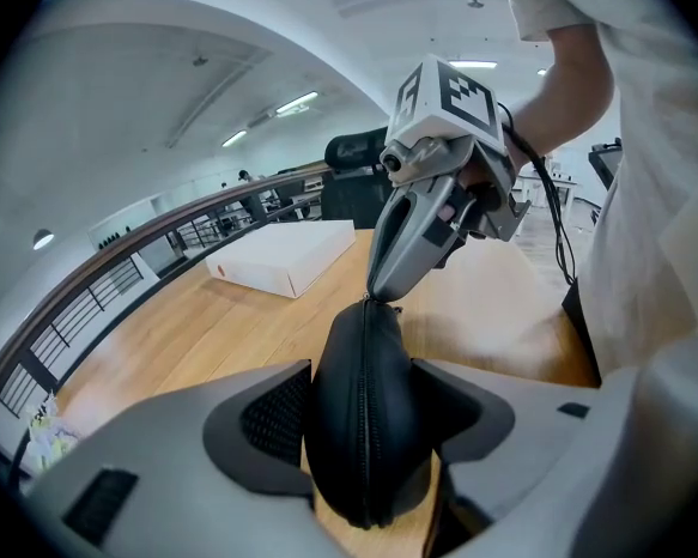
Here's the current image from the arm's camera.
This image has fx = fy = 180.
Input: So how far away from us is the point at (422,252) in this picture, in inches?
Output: 4.5 in or so.
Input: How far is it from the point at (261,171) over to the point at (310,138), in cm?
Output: roughly 174.3 cm
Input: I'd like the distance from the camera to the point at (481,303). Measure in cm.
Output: It's 20.7 cm away.
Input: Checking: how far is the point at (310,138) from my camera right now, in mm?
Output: 3958 mm or so.
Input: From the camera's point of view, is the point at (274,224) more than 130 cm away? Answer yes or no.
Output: No
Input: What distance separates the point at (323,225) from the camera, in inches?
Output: Close to 16.7 in.
